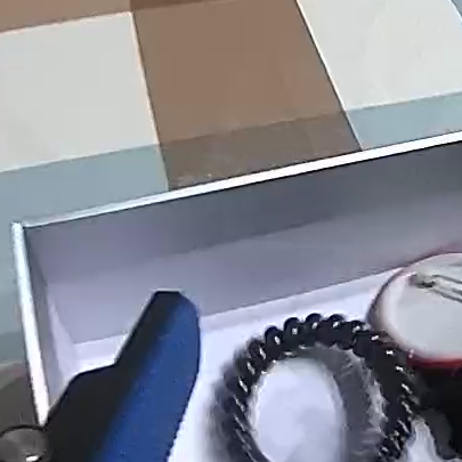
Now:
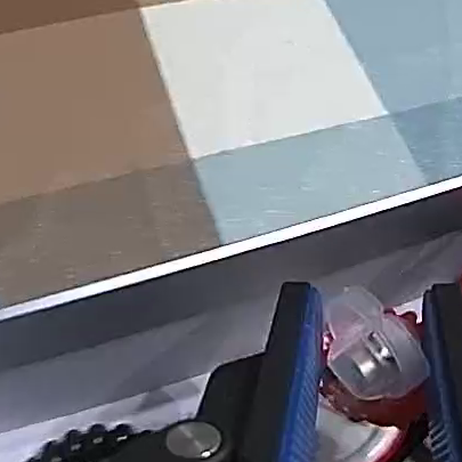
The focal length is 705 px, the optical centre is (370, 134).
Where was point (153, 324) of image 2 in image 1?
[345, 209]
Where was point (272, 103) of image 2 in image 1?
[407, 71]
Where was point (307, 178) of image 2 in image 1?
[438, 131]
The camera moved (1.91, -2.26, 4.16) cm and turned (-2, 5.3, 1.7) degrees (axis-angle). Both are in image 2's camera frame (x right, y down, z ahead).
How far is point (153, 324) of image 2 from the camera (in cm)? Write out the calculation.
Same point in image 1: (345, 209)
Lens distortion: too large to triangulate
Depth by eye ≈ 12.1 cm
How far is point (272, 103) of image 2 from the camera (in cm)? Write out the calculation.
Same point in image 1: (407, 71)
Lens distortion: small
Without the rotation = (407, 71) rotated by (2, -5.3, -1.7) degrees = (339, 46)
Shift in x = 339 - 272 = 67 px
Pixels from centre = 339 - 370 = -31 px
Depth = (focal length * move right - pixels from centre * move ahead) / shift = (705 * 1.91 - (-31) * 4.16) / 67 = (1346.55 - (-128.96)) / 67 = 1475.51 / 67 = 22.0 cm
